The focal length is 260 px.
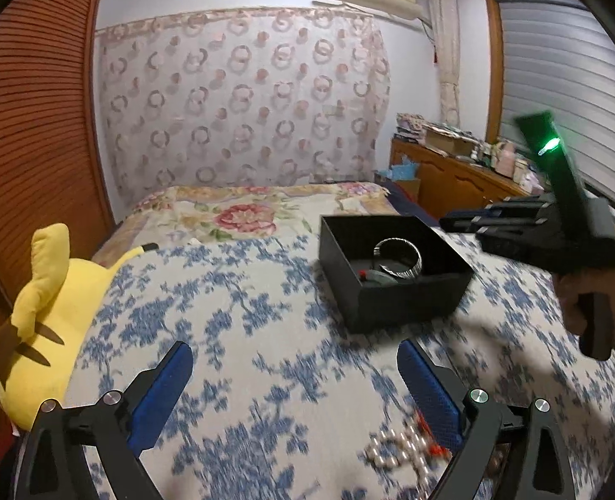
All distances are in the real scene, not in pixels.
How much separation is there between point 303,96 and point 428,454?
2150 millimetres

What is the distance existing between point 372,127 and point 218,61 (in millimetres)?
1363

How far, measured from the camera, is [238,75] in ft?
5.21

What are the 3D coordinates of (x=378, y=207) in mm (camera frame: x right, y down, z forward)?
(344, -208, 1231)

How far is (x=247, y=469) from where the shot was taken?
0.12 meters

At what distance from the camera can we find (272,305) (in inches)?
9.87

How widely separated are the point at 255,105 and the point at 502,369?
2063 millimetres

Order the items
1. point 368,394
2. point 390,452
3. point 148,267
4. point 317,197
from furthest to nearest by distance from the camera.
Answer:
point 317,197
point 148,267
point 368,394
point 390,452

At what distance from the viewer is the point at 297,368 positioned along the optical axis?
0.627ft

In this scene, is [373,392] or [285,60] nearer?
[373,392]

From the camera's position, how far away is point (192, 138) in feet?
5.67

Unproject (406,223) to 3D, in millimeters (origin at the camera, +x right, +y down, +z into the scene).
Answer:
(128, -35, 319)

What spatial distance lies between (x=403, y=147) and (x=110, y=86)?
245.2 cm

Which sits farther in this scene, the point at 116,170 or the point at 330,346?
the point at 116,170

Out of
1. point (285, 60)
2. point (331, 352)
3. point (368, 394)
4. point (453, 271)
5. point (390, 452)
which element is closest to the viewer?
point (390, 452)

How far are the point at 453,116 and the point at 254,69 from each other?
1.63 metres

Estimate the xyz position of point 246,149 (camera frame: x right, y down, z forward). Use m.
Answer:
(-0.470, -0.795, 1.901)

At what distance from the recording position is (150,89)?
55.77 inches

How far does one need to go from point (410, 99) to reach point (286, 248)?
2363 mm

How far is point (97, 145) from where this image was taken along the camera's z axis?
837 mm

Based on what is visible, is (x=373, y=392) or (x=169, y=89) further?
(x=169, y=89)

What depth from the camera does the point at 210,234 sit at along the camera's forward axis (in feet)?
3.07

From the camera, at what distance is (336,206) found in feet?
4.00
